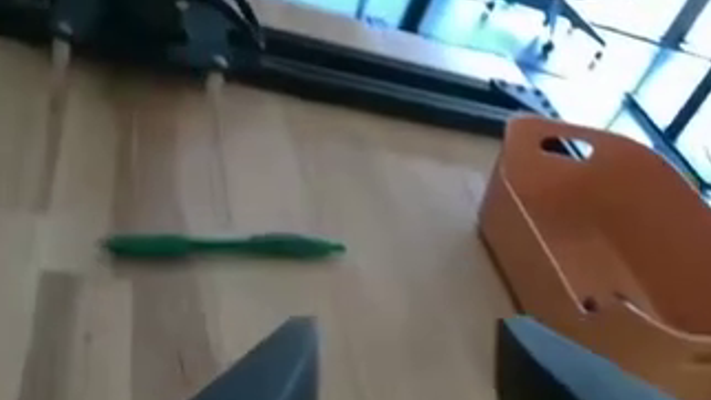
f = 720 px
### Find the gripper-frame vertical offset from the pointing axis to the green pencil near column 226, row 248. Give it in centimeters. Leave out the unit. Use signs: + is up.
-9.8

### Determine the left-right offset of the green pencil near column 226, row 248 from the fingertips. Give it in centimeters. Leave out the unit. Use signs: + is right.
-8.0

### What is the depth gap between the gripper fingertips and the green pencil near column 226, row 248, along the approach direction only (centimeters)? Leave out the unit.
27.3

